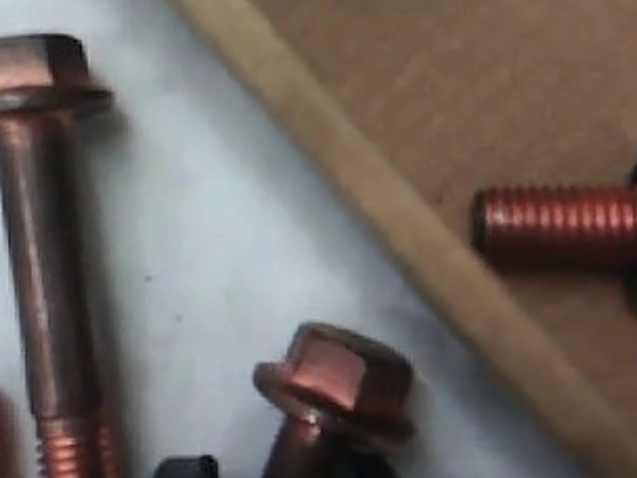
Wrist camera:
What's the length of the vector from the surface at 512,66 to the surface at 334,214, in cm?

About 2.8 cm apart.

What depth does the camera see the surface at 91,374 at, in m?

Looks like 0.119 m.

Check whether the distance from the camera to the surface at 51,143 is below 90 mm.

No

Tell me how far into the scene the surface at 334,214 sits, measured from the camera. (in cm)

13.1 cm.

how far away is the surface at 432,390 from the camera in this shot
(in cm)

It's roughly 13.1 cm from the lens.

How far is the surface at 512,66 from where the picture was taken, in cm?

Depth: 12.6 cm.

